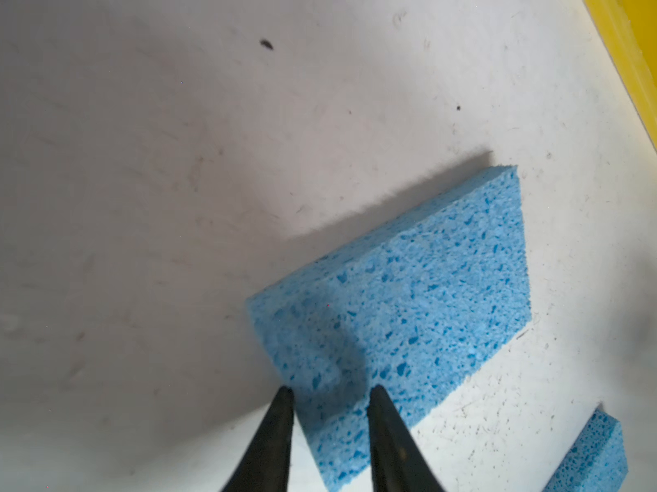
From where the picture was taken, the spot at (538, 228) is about 15.0 cm away.
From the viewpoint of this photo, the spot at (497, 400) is 16.3 cm away.
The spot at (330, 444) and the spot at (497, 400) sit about 12.0 cm from each other.
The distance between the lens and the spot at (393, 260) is 9.5 cm.
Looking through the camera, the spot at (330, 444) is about 9.7 cm away.
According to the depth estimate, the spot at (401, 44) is 9.7 cm from the camera.
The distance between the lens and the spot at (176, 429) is 8.9 cm.
